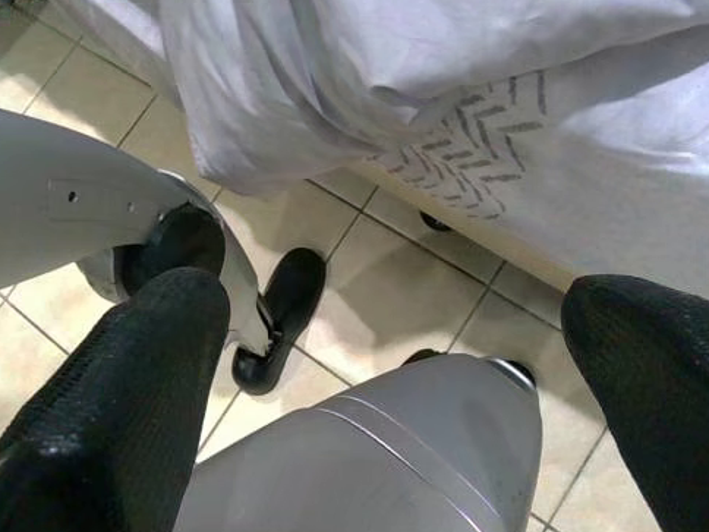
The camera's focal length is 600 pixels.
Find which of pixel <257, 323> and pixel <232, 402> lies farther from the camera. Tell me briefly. I'd go with pixel <232, 402>.
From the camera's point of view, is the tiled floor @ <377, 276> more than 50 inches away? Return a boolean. false
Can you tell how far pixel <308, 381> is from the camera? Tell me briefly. Estimated at 29.5 inches.
